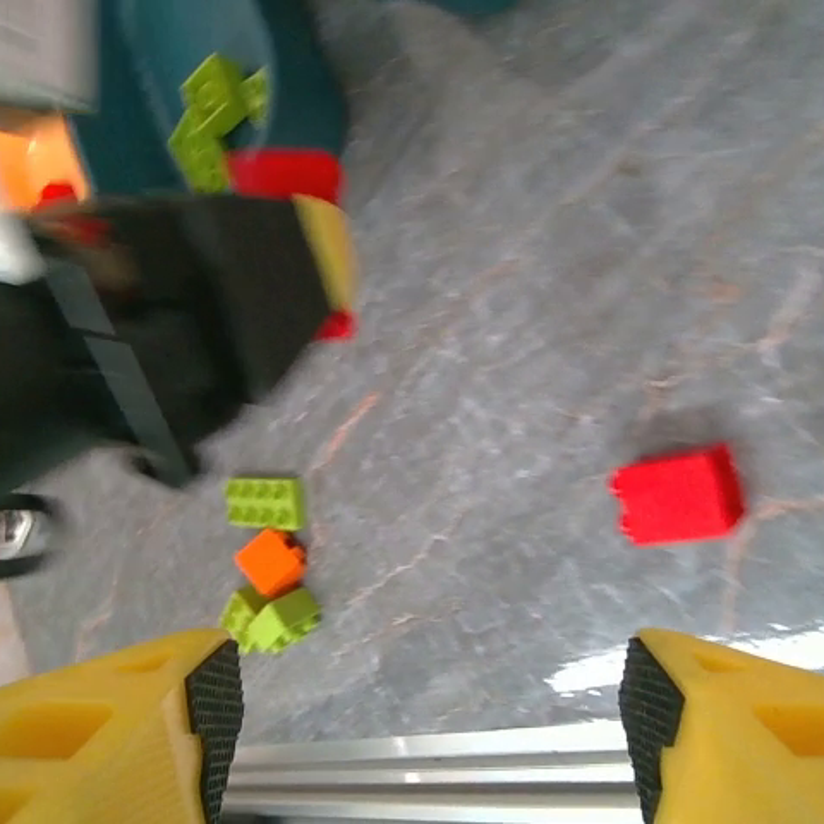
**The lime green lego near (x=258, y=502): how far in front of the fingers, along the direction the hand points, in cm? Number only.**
29.0

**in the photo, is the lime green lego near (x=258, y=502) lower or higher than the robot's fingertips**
Higher.

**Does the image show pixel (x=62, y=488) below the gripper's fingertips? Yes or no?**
No.

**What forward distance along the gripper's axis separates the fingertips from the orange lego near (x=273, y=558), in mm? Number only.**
262

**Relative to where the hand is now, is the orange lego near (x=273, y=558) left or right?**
left

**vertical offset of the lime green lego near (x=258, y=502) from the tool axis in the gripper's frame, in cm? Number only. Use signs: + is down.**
17.0

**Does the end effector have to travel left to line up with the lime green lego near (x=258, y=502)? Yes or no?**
Yes.

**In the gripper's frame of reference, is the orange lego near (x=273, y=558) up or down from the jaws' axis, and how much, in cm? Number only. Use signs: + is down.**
19.3

